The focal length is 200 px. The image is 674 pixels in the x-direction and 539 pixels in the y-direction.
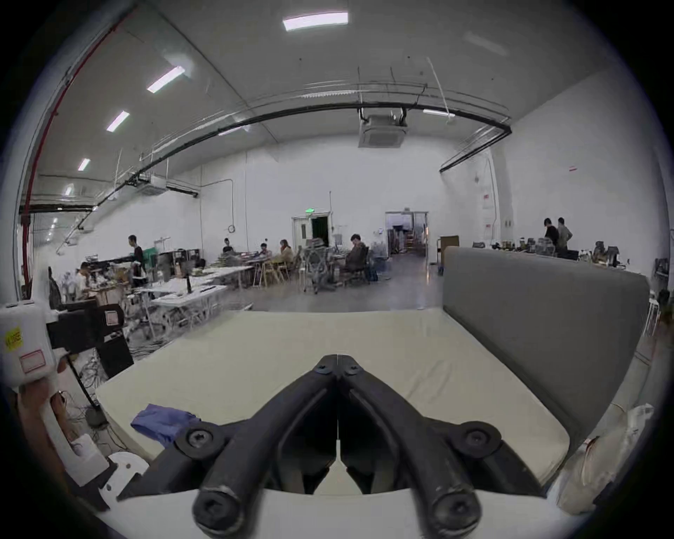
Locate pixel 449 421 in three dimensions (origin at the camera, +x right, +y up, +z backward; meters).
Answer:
(0.373, -0.504, -0.464)

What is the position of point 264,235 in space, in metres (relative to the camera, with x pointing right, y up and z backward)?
(-2.884, 1.362, -7.548)

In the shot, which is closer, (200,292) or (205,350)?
(205,350)

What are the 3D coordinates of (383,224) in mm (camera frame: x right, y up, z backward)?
(1758, 1712, -7211)

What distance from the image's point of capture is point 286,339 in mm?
1184

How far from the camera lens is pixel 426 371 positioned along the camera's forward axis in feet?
2.53

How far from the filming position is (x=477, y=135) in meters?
5.31

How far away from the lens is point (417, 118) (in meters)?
5.24

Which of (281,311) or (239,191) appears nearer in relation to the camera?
(281,311)

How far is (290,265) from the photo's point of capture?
614.4cm

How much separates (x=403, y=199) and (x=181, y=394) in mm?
7893

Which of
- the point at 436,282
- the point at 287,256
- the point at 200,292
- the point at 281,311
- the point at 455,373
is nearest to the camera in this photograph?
the point at 455,373

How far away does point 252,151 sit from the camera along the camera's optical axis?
7.08m

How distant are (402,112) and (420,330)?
13.193 ft

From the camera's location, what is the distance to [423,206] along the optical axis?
7.00 metres

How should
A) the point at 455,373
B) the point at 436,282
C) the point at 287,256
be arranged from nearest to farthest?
1. the point at 455,373
2. the point at 436,282
3. the point at 287,256

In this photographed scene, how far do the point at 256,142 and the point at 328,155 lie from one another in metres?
3.05

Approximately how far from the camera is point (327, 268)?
4.39m

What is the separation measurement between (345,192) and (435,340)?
22.834ft

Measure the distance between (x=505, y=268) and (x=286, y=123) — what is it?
7.51 meters

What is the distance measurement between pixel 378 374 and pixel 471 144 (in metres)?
9.29

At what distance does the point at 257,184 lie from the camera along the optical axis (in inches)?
286.46

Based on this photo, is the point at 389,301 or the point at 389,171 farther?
the point at 389,171
